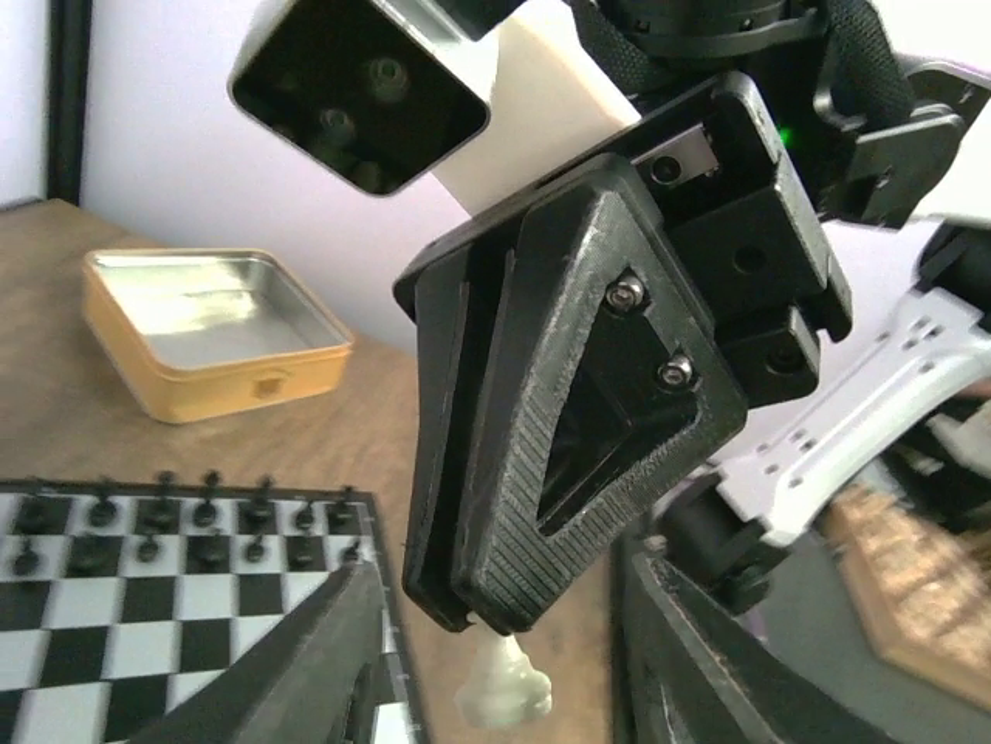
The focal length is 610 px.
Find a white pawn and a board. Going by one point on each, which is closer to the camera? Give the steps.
White pawn: pixel (504, 693), depth ≈ 10.1 cm
Board: pixel (112, 644), depth ≈ 33.0 cm
Depths: 10.1 < 33.0
Answer: white pawn
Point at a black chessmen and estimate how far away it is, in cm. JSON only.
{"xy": [101, 515], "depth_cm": 38.0}
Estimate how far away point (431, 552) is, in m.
0.099
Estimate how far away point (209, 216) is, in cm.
73.9
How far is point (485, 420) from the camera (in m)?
0.102
